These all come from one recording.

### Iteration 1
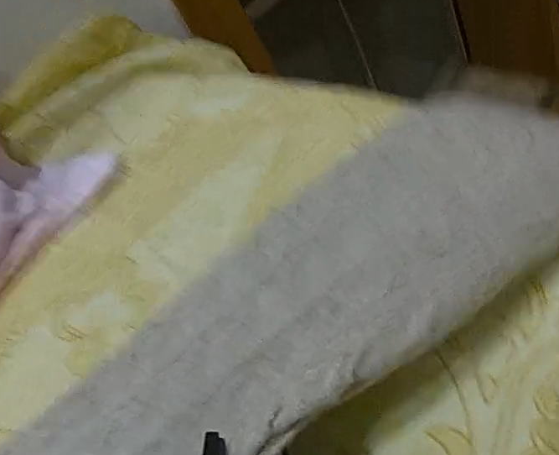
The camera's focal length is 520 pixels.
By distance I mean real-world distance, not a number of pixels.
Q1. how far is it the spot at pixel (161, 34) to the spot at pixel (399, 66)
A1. 90.8 cm

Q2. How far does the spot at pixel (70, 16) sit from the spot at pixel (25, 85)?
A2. 7.5 cm

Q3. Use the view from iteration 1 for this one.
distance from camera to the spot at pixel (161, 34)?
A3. 42.3 cm

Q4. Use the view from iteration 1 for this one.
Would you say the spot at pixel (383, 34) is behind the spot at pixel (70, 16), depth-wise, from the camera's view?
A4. yes


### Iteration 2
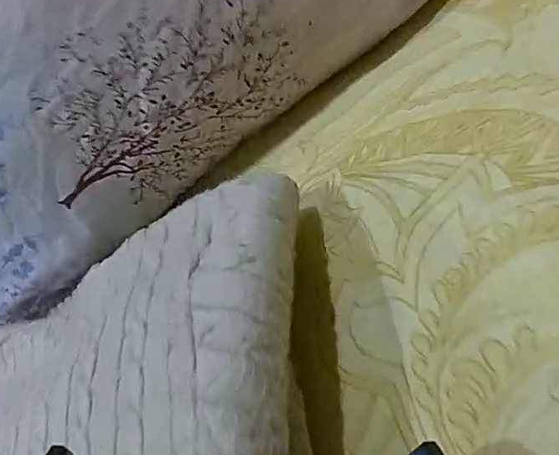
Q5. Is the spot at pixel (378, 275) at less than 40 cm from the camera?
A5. yes

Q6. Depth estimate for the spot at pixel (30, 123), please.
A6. 21.5 cm

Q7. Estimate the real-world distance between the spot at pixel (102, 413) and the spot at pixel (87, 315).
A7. 6.3 cm


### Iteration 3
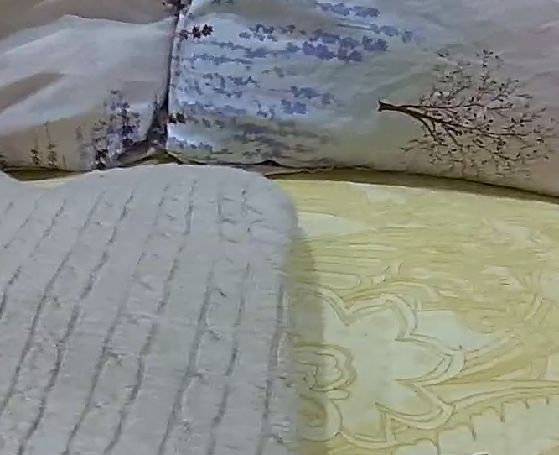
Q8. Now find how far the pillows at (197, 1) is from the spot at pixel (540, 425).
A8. 33.3 cm

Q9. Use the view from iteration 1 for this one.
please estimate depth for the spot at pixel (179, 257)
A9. 19.4 cm

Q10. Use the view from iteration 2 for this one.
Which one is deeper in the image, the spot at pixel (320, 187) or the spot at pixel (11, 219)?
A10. the spot at pixel (11, 219)

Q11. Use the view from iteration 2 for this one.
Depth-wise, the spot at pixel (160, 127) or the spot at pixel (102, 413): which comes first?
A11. the spot at pixel (102, 413)

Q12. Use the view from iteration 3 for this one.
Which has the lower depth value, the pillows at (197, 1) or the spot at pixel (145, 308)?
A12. the spot at pixel (145, 308)

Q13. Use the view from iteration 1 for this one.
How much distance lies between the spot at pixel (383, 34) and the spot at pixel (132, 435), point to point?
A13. 115.3 cm

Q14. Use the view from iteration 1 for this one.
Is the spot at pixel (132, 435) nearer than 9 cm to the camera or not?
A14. no

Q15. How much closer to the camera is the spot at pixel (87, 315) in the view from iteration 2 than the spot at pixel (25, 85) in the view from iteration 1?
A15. 10.5 cm

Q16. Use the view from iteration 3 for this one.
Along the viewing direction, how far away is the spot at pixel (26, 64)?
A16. 33.7 cm

